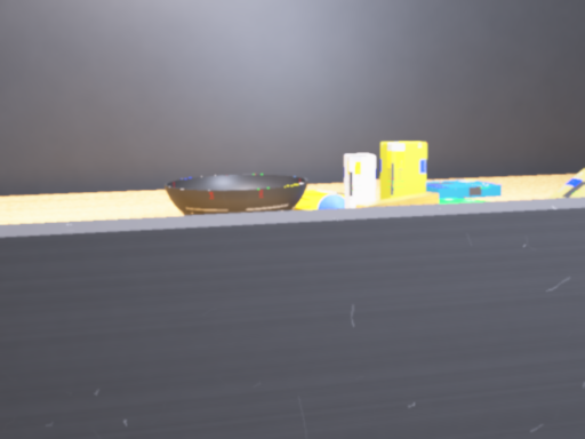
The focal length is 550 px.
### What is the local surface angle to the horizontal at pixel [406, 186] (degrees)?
90

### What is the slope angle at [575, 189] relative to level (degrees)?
37

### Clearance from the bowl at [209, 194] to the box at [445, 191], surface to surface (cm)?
28.1

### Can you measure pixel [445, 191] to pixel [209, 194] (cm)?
44.7

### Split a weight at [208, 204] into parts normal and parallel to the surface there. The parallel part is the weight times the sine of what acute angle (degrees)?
63

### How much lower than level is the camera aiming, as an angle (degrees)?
10

